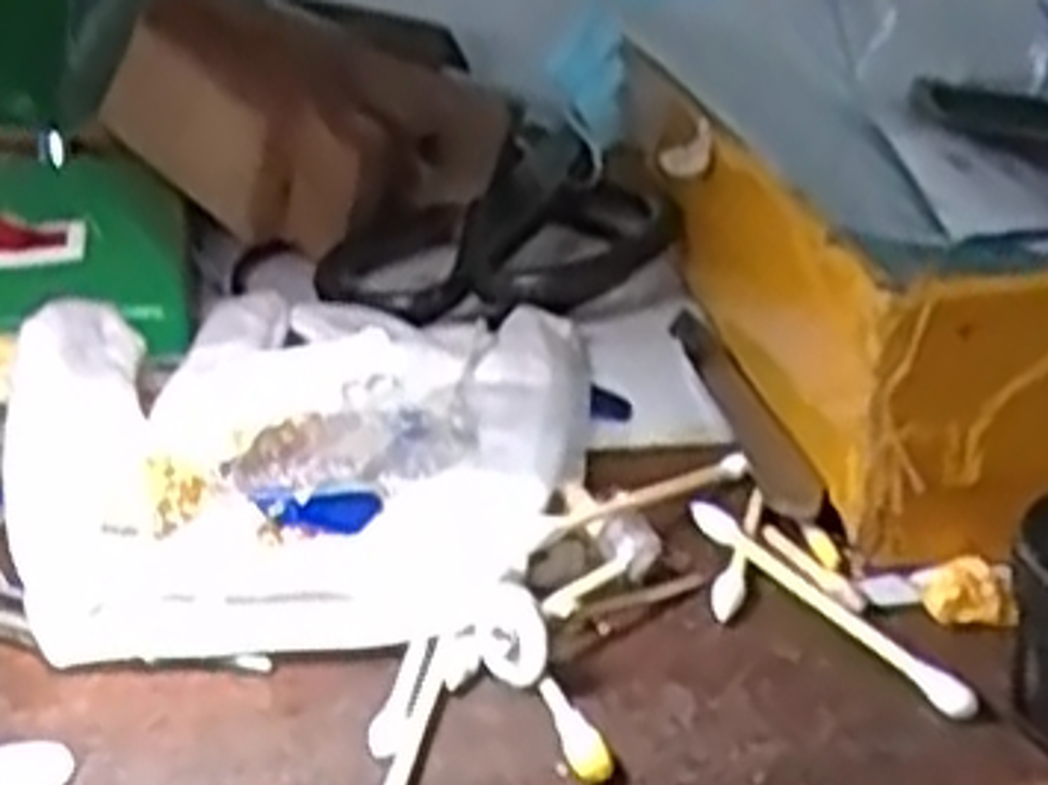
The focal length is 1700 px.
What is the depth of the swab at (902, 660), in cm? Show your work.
Endpoints: (688, 507), (975, 714)
Actual size ≈ 5.7 cm
Size in the image = √((975 − 688)² + (714 − 507)²) = 354 px
Depth = focal length × actual size ÷ size in the image = 1700 × 5.7 ÷ 354 = 27.4 cm
